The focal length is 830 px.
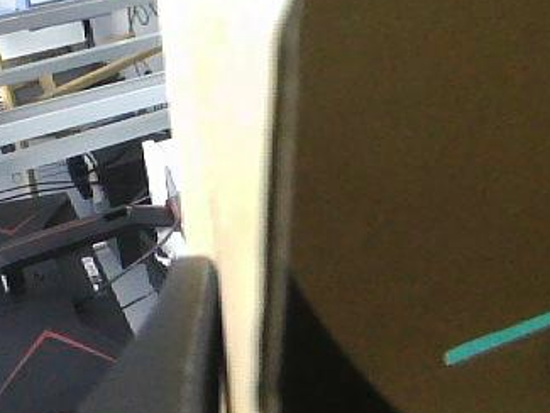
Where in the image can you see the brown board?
(505, 38)

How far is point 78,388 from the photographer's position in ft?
7.074

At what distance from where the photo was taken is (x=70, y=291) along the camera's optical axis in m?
2.470

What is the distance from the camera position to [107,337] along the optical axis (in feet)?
7.556

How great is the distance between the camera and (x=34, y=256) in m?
2.452

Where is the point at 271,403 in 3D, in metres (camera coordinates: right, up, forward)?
(0.000, -0.019, 0.083)

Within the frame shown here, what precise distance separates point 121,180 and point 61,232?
3.222 ft

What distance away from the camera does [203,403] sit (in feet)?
0.285

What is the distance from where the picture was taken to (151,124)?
3398 millimetres

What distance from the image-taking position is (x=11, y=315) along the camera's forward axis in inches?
93.97

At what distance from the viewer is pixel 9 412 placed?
6.919 feet

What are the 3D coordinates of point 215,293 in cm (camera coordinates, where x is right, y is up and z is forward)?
(-0.7, -1.1, 10.6)
